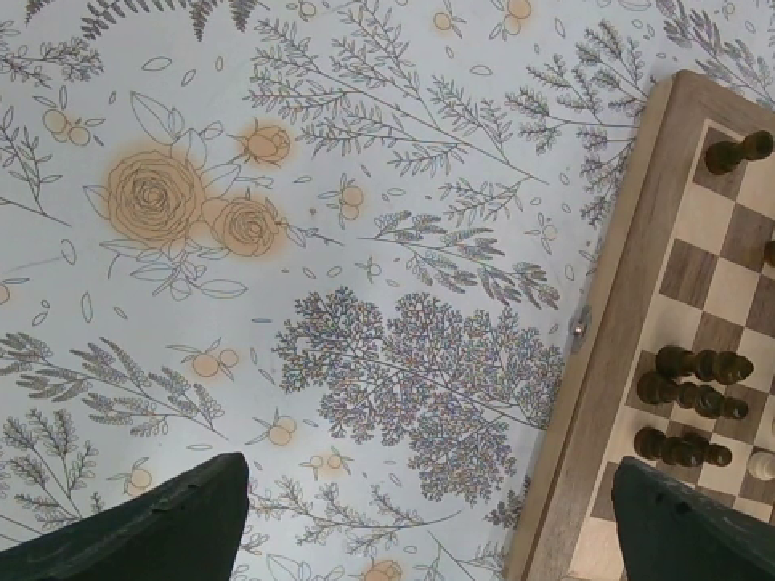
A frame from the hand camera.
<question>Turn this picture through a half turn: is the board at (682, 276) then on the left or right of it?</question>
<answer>Left.</answer>
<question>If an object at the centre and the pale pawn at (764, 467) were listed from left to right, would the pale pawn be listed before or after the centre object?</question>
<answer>After.</answer>
